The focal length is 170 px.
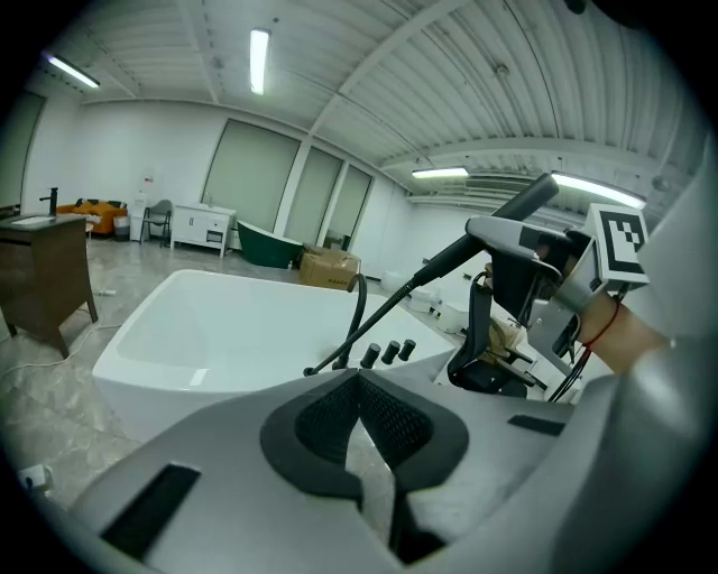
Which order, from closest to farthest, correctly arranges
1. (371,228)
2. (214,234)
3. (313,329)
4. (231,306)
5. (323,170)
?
(231,306) → (313,329) → (214,234) → (323,170) → (371,228)

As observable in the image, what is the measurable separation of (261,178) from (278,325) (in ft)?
10.870

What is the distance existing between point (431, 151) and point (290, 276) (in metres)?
3.287

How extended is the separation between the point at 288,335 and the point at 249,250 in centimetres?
242.1

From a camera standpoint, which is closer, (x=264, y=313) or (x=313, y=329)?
(x=264, y=313)

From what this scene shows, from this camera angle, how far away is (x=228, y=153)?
2215 millimetres

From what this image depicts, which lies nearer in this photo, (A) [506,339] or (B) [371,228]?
(A) [506,339]

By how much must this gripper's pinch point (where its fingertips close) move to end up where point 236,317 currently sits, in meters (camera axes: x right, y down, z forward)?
(-0.716, 0.124, 0.739)

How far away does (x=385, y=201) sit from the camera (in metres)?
4.137

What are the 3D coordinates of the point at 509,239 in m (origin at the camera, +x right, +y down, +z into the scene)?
(0.136, -0.043, 0.120)

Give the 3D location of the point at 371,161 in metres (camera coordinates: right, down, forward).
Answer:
(0.309, -2.933, 3.424)

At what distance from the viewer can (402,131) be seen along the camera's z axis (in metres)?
2.176

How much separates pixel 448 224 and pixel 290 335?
4114 mm

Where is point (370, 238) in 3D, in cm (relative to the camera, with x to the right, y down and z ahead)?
(31.9, -129.4, 434.8)

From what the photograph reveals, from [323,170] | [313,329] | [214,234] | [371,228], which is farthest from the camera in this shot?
[371,228]

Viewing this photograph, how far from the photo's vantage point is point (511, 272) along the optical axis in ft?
0.468

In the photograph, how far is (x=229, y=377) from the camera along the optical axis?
76.2cm

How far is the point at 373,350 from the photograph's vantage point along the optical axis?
20.99 inches

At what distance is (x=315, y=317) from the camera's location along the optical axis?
1103 mm

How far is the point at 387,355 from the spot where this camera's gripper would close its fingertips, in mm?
545

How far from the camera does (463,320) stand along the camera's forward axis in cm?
285.0

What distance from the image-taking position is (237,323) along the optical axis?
0.854 meters

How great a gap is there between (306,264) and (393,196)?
3128 mm

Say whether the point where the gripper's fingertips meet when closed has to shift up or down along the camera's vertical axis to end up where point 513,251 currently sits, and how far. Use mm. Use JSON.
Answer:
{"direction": "up", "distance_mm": 85}

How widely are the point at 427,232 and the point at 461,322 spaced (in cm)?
243.3

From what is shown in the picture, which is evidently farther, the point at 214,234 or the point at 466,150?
the point at 214,234

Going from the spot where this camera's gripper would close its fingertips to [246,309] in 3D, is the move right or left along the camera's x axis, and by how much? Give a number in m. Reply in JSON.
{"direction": "left", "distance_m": 0.661}
